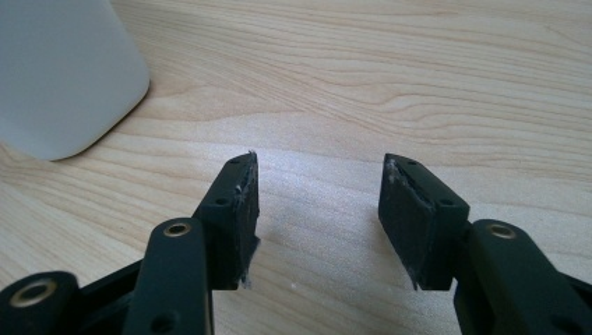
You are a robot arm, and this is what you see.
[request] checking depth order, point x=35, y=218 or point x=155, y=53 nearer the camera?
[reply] point x=35, y=218
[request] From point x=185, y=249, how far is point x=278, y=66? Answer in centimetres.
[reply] roughly 12.4 cm
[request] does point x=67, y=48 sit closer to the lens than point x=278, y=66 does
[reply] yes
